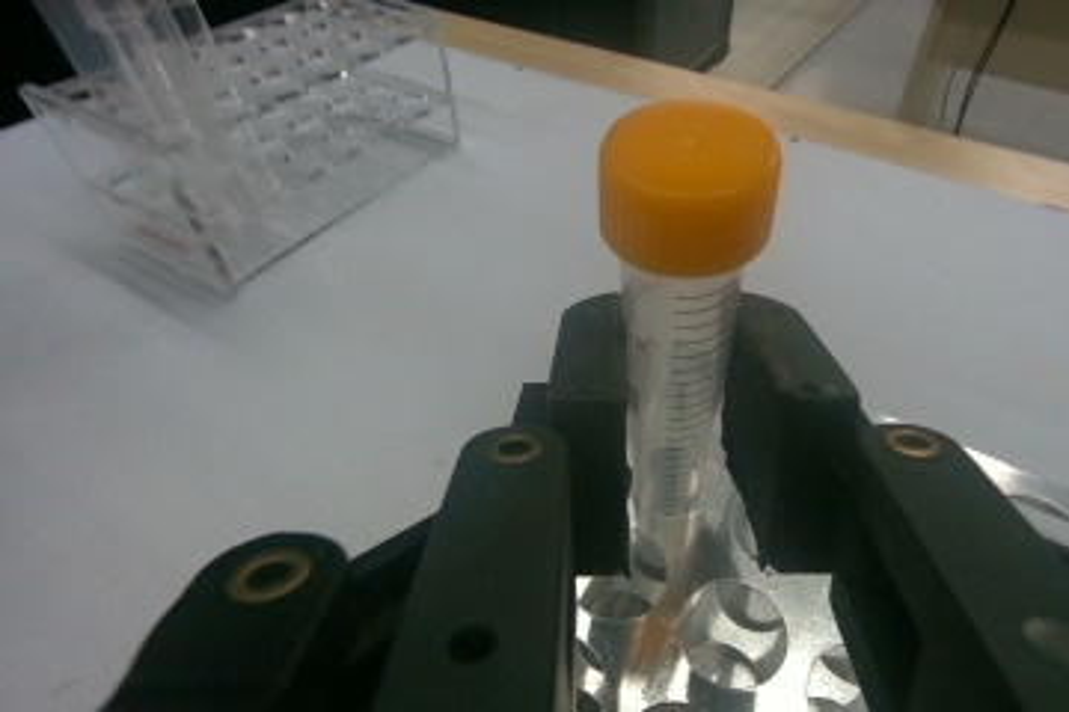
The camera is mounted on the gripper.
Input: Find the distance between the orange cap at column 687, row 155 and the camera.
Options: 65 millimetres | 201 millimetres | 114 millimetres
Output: 65 millimetres
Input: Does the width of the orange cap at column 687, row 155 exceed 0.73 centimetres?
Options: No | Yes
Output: Yes
